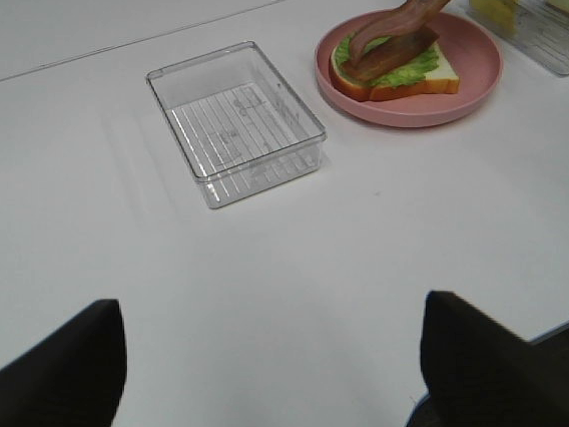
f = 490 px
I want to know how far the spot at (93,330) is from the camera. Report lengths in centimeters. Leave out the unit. 10.0
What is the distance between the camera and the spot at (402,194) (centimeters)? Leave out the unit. 47.6
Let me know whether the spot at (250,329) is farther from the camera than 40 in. nope
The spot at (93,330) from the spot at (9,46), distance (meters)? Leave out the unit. 0.735
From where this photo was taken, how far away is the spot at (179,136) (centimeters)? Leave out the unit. 54.5
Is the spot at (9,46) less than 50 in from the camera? yep
